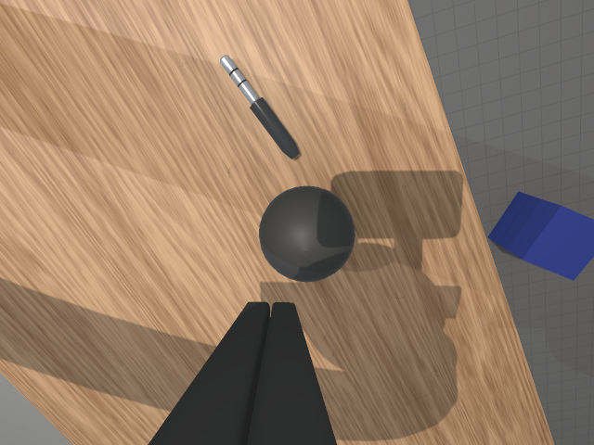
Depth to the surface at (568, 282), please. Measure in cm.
21.0cm.
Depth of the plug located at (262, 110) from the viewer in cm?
17.2cm.
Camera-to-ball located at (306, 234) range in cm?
14.7cm.
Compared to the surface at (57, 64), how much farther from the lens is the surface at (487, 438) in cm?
8.1cm.
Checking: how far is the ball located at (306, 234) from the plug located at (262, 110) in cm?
8.0cm.
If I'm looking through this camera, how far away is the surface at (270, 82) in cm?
17.6cm.
